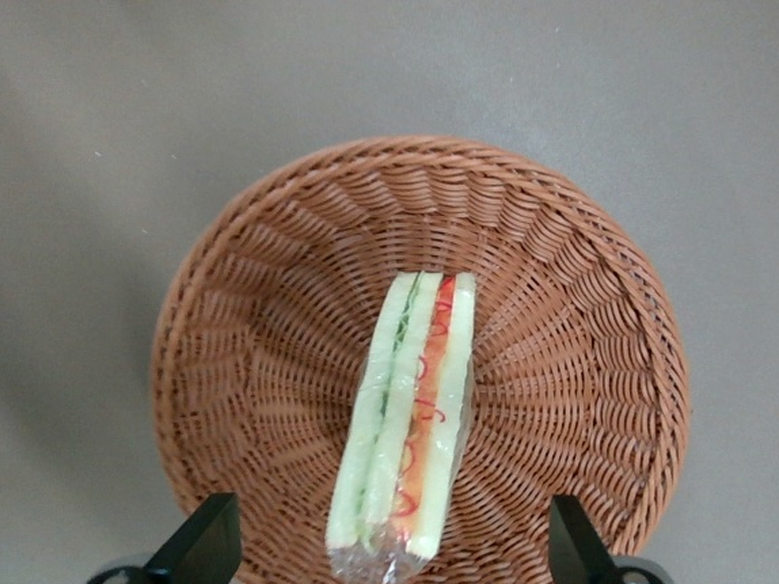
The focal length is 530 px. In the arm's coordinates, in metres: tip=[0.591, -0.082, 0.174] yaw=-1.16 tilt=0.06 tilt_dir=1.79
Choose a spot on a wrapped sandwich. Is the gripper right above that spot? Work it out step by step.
Wrapped sandwich: at (403, 429)
Spot straight below the gripper: (419, 424)
Gap right in the image: about -0.007 m
Gap up in the image: about -0.002 m
Image right, in the arm's axes = (cos(yaw), sin(yaw)) = (cos(-1.16), sin(-1.16)) = (0.399, -0.917)
Image up, in the arm's axes = (-sin(yaw), cos(yaw)) = (0.917, 0.399)
Move = gap right * image right + gap up * image up = -0.007 * (0.399, -0.917) + (-0.002) * (0.917, 0.399) = (-0.005, 0.006) m
Goal = tip + move = (0.591, -0.082) + (-0.005, 0.006) = (0.586, -0.076) m
Distance to move = sqrt((-0.005)^2 + 0.006^2) = 0.008 m
Lined up (within 0.02 m)? 0.008 < 0.02, so yes
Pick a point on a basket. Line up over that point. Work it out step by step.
Basket: at (570, 270)
Spot straight below the gripper: (419, 424)
Gap right in the image: about 0.079 m
Gap up in the image: about 0.065 m
Image right, in the arm's axes = (cos(yaw), sin(yaw)) = (cos(-1.16), sin(-1.16)) = (0.399, -0.917)
Image up, in the arm's axes = (-sin(yaw), cos(yaw)) = (0.917, 0.399)
Move = gap right * image right + gap up * image up = 0.079 * (0.399, -0.917) + 0.065 * (0.917, 0.399) = (0.091, -0.047) m
Goal = tip + move = (0.591, -0.082) + (0.091, -0.047) = (0.682, -0.129) m
Distance to move = sqrt(0.091^2 + (-0.047)^2) = 0.102 m
Lined up already (within 0.02 m)? 0.102 >= 0.02, so no
